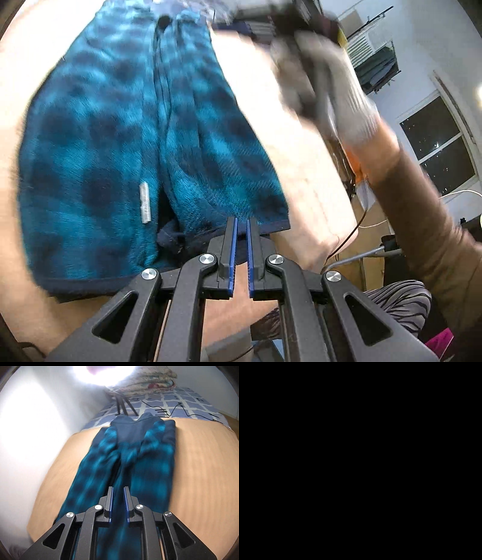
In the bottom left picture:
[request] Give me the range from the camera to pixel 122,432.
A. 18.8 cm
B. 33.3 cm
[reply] B.
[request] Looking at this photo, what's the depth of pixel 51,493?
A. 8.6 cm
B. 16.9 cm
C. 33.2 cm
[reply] C.
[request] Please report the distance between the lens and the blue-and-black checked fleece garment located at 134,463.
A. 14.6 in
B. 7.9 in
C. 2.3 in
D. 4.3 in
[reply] B.
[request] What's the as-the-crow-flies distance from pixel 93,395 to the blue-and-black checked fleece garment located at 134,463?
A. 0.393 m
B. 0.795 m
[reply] B.
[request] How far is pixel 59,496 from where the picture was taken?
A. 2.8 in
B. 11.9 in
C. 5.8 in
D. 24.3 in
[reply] B.
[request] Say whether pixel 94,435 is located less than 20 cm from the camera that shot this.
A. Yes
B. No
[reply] B.
